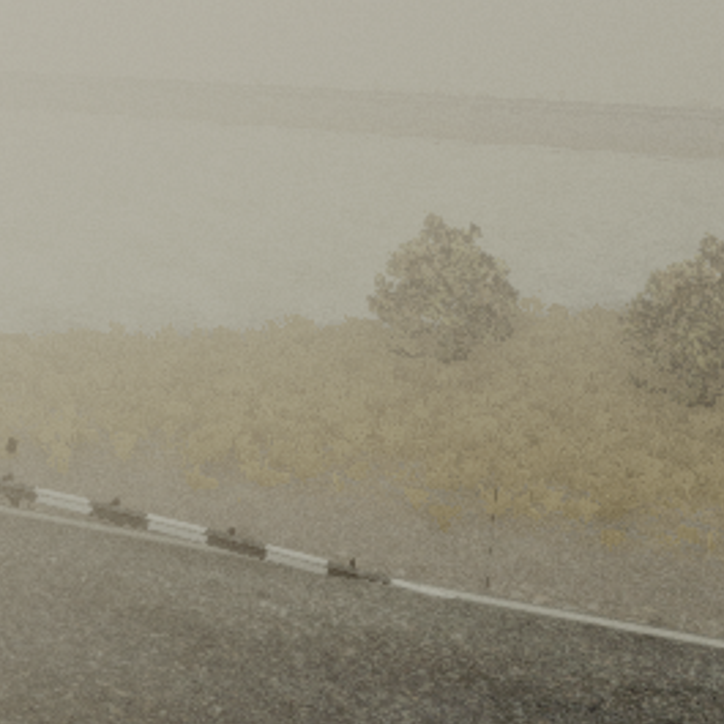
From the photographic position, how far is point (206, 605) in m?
12.4

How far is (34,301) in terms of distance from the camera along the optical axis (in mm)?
24398

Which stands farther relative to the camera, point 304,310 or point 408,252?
point 304,310

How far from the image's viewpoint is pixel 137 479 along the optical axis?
51.7 ft

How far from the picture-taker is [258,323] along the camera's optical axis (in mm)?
22546

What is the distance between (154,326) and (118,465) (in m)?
6.94

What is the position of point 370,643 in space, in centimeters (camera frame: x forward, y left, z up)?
(1163, -12, -391)

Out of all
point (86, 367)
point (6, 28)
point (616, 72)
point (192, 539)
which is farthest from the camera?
point (6, 28)

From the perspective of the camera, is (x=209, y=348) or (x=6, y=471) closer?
(x=6, y=471)

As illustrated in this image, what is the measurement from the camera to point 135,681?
1102 cm

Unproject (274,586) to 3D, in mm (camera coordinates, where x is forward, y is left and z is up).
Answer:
(12789, 1309, -3403)

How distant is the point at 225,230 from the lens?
29.6m

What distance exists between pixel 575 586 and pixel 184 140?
3346 centimetres

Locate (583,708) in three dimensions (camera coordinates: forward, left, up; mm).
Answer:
(10503, -2799, -4397)

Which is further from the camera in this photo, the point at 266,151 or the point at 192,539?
the point at 266,151

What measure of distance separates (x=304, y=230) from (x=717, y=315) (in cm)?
1567

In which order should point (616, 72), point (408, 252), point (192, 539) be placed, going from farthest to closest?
1. point (616, 72)
2. point (408, 252)
3. point (192, 539)

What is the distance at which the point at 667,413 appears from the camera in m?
17.4

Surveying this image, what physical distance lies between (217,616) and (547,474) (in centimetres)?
672

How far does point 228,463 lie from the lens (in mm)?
16205
